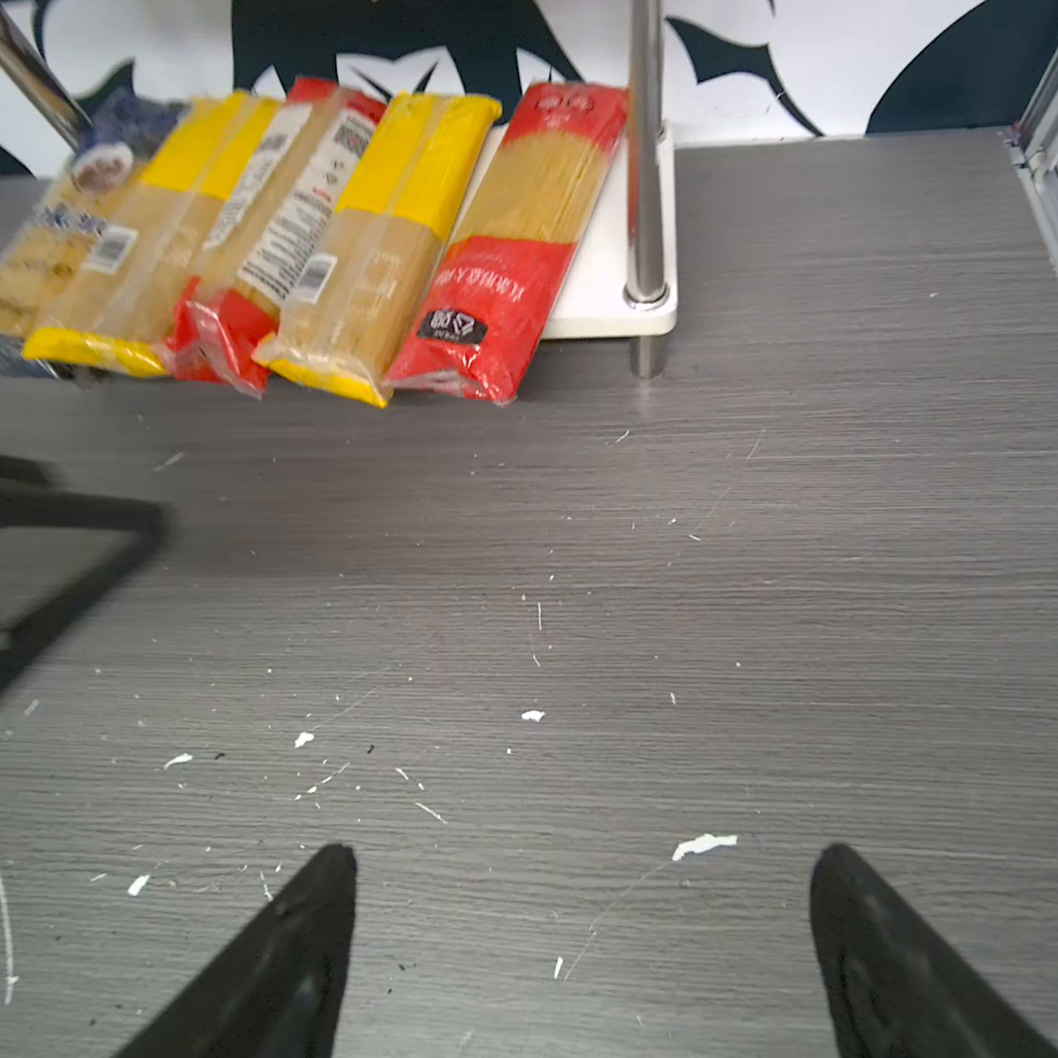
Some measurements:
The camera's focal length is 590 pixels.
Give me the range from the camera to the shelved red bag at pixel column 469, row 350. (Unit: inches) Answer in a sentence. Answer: From the lens, the shelved red bag at pixel column 469, row 350 is about 13.2 inches away.
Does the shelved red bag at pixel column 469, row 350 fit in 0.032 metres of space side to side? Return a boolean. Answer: false
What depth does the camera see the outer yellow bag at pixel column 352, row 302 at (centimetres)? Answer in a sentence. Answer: In camera coordinates, the outer yellow bag at pixel column 352, row 302 has a depth of 36.3 centimetres.
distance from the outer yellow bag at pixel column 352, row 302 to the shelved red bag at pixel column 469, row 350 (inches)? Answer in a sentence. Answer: The direct distance between the outer yellow bag at pixel column 352, row 302 and the shelved red bag at pixel column 469, row 350 works out to 3.5 inches.
